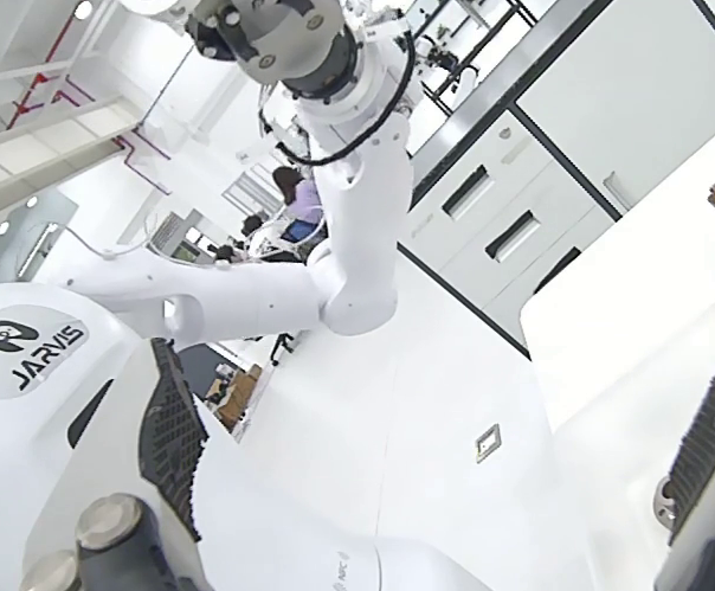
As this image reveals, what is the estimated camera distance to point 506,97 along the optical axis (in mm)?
1010

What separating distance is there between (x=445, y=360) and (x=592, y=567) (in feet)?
7.82

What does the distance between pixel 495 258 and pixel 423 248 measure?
0.15 meters

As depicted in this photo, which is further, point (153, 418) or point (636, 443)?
point (636, 443)

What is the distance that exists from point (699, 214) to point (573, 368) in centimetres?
26.3

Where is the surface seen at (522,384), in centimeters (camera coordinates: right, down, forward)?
(58.4, 34.3, 207.4)

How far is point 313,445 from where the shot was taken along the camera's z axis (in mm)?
3700

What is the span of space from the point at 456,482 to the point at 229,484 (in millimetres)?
1751

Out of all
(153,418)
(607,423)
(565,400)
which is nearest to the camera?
(153,418)

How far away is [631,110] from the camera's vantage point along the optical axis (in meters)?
0.99

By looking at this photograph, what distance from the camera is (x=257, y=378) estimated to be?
6004 mm

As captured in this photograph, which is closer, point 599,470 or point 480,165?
point 599,470

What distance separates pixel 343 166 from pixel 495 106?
24.38 inches

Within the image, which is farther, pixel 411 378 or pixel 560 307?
pixel 411 378

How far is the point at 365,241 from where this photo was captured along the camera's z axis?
0.56m

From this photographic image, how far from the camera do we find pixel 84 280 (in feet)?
1.75

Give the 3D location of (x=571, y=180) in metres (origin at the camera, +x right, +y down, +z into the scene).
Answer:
(0.391, -0.218, 1.046)

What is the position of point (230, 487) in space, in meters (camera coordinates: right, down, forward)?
(-0.101, 0.149, 0.460)

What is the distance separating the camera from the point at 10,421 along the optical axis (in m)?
0.36

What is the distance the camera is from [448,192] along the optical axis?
108.6 cm

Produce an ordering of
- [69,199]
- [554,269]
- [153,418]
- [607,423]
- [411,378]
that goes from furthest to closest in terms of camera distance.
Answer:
[69,199]
[411,378]
[554,269]
[607,423]
[153,418]

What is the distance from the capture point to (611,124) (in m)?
1.01

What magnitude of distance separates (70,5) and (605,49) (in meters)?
6.31
